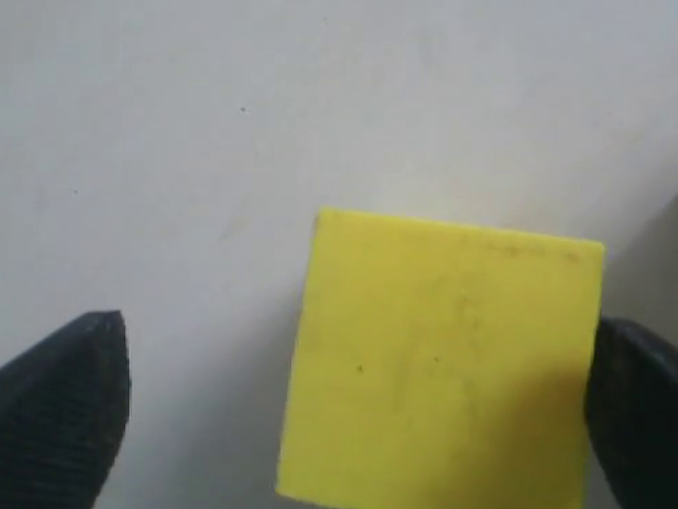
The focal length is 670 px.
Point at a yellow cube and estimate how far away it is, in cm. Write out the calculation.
Position in the image: (441, 359)
Opposite edges: (294, 360), (581, 397)
Size in the image = √((581 - 294)² + (397 - 360)²) = 289 px
Physical size ≈ 5.6 cm
Distance from the camera = focal length · physical size / size in the image = 670 · 5.6 / 289 = 13.0 cm
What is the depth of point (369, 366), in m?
0.135
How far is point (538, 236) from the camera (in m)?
0.132
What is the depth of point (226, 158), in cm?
21.5
